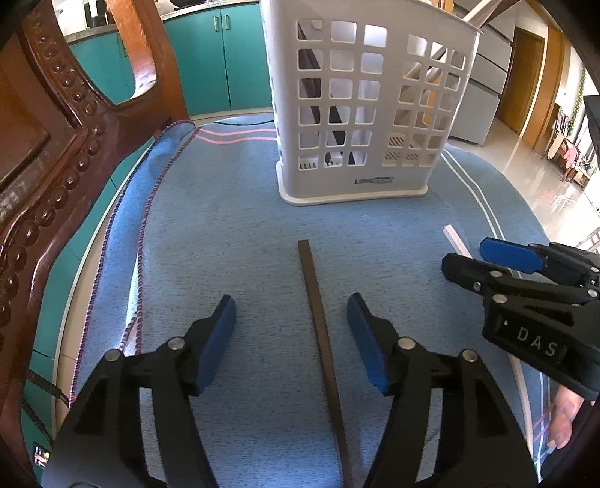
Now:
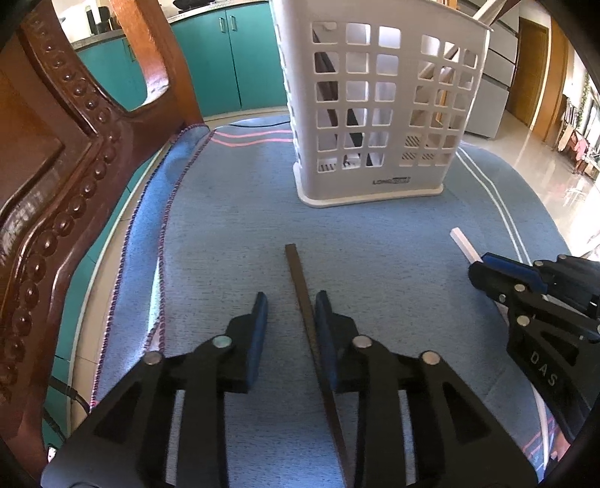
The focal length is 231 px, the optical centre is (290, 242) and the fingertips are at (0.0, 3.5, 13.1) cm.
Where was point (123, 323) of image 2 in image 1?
[102, 317]
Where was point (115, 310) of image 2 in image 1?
[94, 304]
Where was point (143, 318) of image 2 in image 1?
[122, 313]
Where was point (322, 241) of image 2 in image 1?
[302, 239]
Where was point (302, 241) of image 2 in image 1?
[282, 239]
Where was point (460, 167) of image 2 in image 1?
[445, 169]
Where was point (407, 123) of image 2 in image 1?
[390, 122]
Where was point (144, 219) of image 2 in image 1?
[125, 214]
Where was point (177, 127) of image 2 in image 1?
[163, 122]
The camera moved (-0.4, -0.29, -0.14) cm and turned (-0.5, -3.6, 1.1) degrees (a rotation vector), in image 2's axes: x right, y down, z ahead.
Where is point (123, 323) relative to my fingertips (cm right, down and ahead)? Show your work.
Same point in image 1: (102, 317)
Lens distortion: too large to triangulate
Depth by eye ≈ 11.4 cm
Right of the camera ≈ -10.8 cm
Down from the camera ≈ 5.2 cm
Offset = (right, down, depth) - fingertips = (-10.8, 5.2, 11.4) - (0.0, 3.5, 13.1) = (-10.8, 1.7, -1.7) cm
Is that point where the fingertips would close? no
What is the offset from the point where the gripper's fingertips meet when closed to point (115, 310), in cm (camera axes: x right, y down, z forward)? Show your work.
Same point in image 1: (94, 304)
Lens distortion: too large to triangulate
Depth by eye ≈ 11.6 cm
Right of the camera ≈ -11.6 cm
Down from the camera ≈ 4.5 cm
Offset = (right, down, depth) - fingertips = (-11.6, 4.5, 11.6) - (0.0, 3.5, 13.1) = (-11.6, 1.0, -1.5) cm
Is that point where the fingertips would close? no
